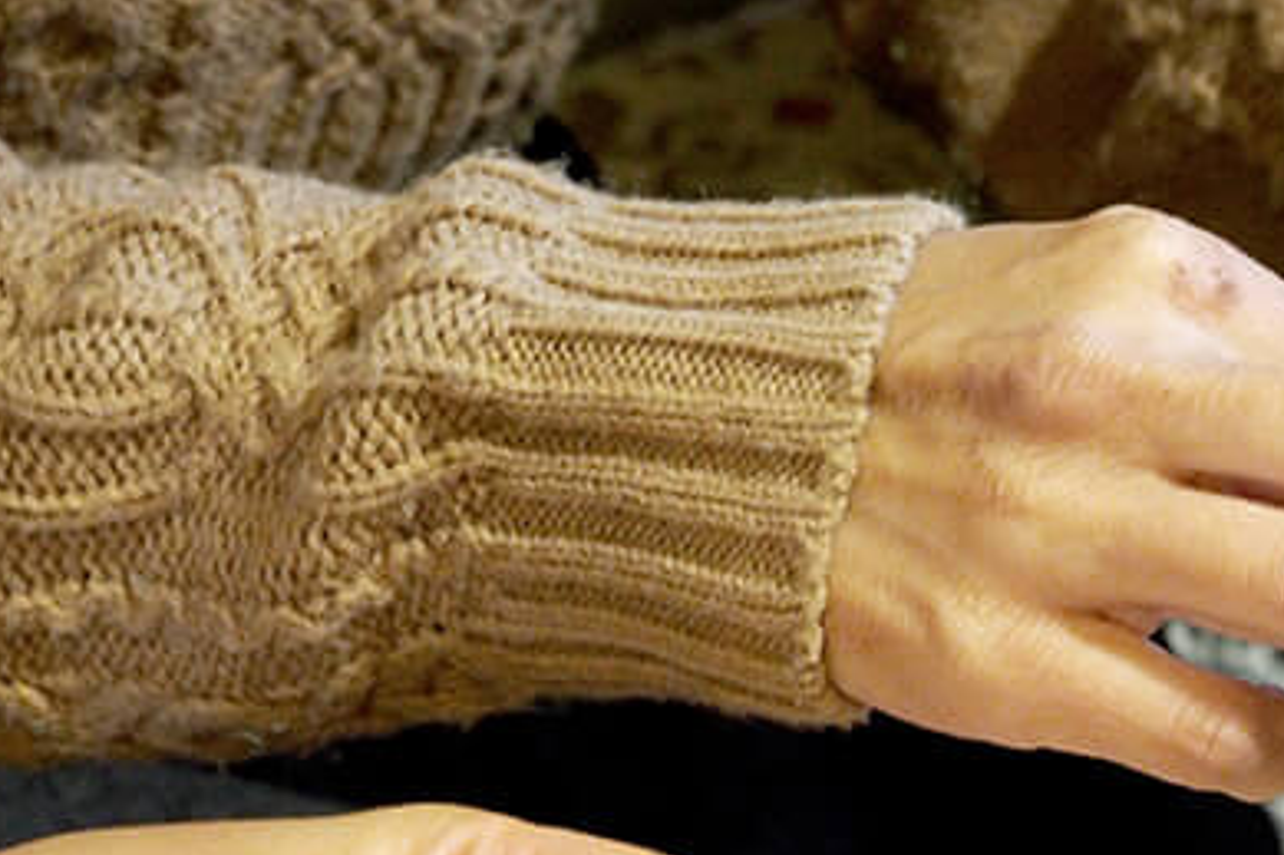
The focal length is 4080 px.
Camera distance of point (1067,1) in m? Approximately 0.867 metres.
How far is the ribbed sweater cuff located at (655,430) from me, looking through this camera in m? Approximately 0.661 metres.
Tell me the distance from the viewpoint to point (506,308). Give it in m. Approximately 0.670 metres.
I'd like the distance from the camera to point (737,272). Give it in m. Approximately 0.668 metres.
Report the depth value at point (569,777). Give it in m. Approximately 0.846 metres.
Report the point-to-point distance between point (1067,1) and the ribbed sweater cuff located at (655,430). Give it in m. Approximately 0.251 metres.
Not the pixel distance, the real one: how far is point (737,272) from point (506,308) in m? Approximately 0.038 metres.
